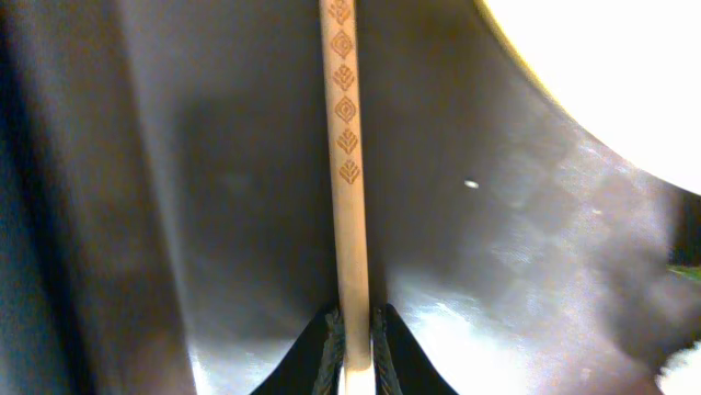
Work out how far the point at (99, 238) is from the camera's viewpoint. 8.6 cm
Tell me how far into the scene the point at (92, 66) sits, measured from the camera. 7.9 cm
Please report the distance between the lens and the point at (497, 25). 8.4 cm
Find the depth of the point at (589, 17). 7.6 cm
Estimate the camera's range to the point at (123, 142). 8.3 cm
